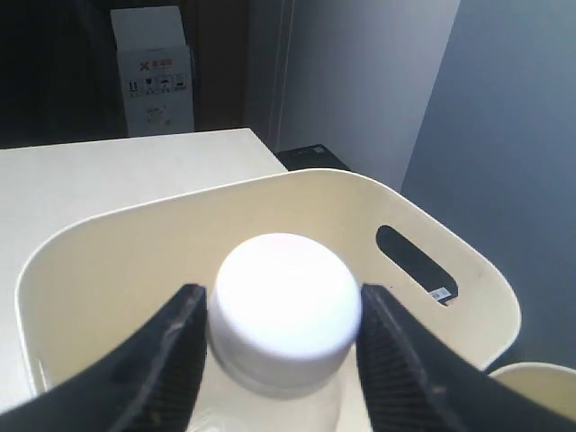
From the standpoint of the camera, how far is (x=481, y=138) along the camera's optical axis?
2.432 ft

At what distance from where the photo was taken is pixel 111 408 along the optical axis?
0.209 ft

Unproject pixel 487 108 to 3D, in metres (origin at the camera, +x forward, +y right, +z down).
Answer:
(0.724, 0.325, -0.144)

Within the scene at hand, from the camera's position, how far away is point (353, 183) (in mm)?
351

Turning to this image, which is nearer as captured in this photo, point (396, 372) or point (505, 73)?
point (396, 372)

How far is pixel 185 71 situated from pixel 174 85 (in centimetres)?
5.7

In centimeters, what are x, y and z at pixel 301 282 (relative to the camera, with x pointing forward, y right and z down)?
(10.8, 0.4, 2.1)

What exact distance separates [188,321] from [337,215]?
0.889 ft

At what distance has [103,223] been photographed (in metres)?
0.26

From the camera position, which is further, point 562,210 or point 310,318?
point 562,210

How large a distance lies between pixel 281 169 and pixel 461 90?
368mm

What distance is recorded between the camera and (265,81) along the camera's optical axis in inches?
62.09

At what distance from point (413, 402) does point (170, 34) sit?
4.595 feet

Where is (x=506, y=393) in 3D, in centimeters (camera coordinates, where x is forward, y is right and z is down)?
(7.1, 3.5, 3.1)

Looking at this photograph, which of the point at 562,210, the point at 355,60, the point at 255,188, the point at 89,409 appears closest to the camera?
the point at 89,409

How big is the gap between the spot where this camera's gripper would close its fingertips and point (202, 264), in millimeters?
211

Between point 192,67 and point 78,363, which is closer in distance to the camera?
point 78,363

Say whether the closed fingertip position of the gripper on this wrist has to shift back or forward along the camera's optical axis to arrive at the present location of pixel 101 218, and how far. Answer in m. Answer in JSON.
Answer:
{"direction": "forward", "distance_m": 0.141}

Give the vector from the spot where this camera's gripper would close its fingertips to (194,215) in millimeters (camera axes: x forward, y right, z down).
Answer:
(178, -61, -20)

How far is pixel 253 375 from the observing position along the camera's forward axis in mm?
98

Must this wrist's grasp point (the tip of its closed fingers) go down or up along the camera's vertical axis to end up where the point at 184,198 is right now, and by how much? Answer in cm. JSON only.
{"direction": "up", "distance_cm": 3.1}

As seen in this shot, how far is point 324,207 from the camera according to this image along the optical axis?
0.36 meters

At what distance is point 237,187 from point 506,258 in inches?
22.94

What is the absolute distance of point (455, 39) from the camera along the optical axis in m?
0.76

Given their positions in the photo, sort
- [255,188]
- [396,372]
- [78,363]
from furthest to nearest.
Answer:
[255,188] > [78,363] > [396,372]

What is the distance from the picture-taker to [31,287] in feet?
0.75
